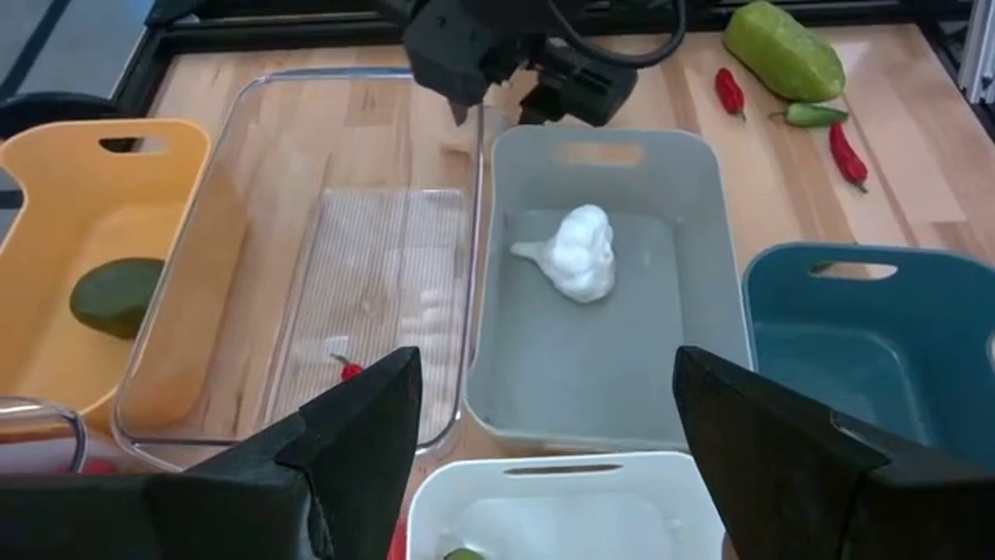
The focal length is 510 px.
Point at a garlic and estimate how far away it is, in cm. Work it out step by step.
Position in the image: (576, 257)
Opposite edges: (557, 231), (596, 299)
Apparent size = √((596 - 557)² + (299 - 231)²) = 78 px
Actual size ≈ 5.1 cm
Distance from the camera = focal length × actual size / apparent size = 510 × 5.1 / 78 = 33.3 cm
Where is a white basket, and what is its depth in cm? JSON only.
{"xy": [616, 506], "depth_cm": 27.8}
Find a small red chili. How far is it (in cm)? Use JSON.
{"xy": [851, 165], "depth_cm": 38.5}
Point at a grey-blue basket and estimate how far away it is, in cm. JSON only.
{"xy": [876, 344], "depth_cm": 32.1}
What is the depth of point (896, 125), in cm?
41.4
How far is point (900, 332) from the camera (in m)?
0.318
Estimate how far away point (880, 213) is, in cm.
37.3
